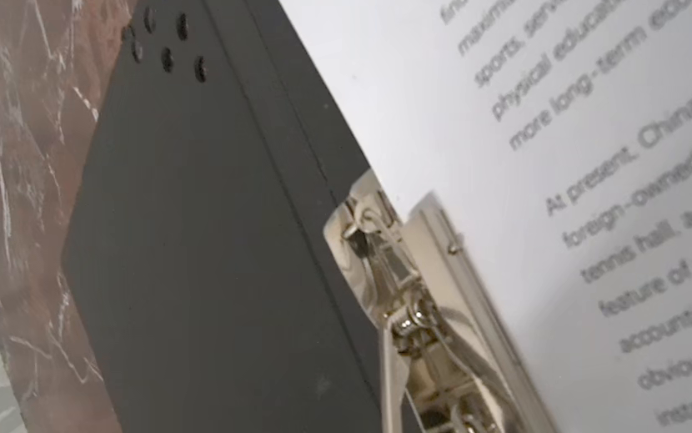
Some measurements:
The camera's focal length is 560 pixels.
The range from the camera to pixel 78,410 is 40.3cm.
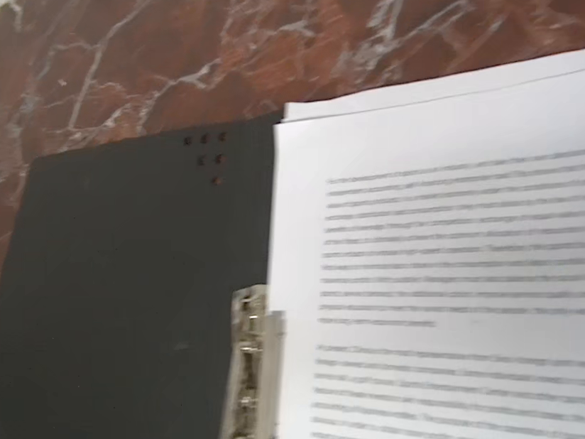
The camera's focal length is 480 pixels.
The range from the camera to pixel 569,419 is 18.1cm.
